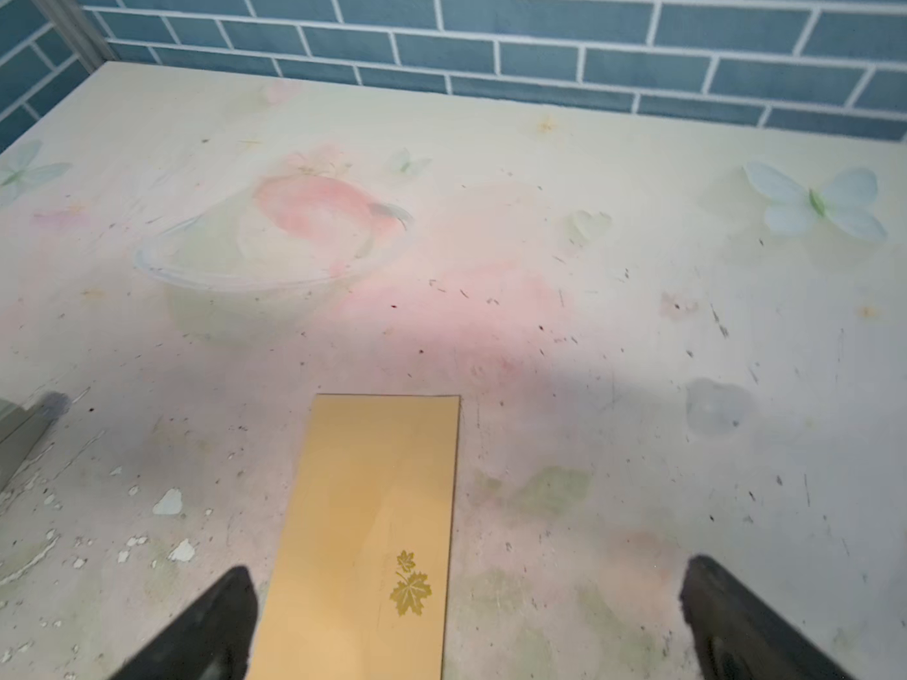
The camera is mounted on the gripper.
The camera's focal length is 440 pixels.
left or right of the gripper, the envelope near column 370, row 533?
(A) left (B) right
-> (A) left
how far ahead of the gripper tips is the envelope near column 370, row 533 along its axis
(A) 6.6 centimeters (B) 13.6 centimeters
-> (B) 13.6 centimeters
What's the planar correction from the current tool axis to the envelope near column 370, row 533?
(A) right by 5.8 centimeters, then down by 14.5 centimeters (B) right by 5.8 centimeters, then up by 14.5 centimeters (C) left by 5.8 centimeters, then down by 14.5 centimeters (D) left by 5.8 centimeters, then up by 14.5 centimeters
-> (C) left by 5.8 centimeters, then down by 14.5 centimeters
